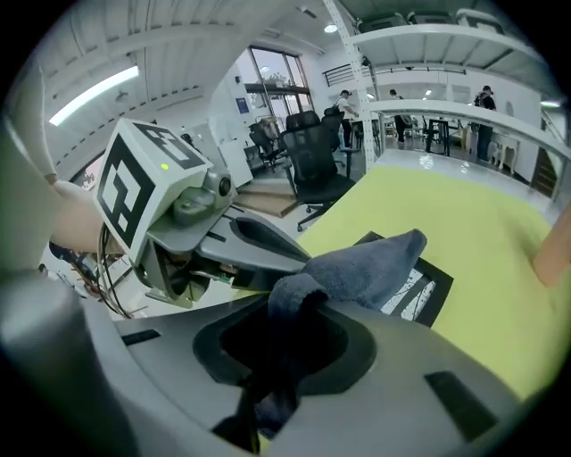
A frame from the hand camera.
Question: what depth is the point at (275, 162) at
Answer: roughly 132.2 in

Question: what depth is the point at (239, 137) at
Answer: roughly 120.6 in

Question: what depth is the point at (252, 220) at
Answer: roughly 5.4 in

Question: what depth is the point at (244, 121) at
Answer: roughly 119.5 in

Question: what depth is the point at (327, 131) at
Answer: roughly 47.2 in

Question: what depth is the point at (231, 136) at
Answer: roughly 108.0 in

